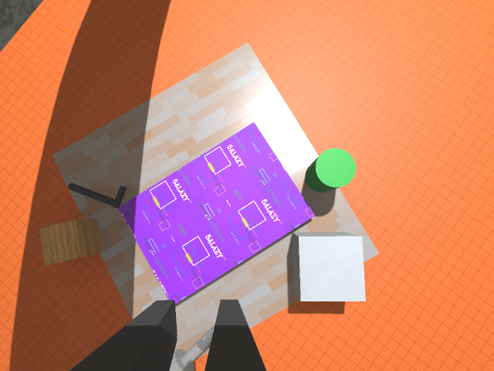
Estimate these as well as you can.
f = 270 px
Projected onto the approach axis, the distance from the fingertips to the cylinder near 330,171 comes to 0.175 m.
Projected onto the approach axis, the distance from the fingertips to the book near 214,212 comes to 0.216 m.
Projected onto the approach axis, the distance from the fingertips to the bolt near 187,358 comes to 0.166 m.
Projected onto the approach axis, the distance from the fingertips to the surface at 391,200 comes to 0.222 m.
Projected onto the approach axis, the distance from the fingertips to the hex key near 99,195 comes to 0.235 m.
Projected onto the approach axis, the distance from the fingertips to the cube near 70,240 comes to 0.190 m.
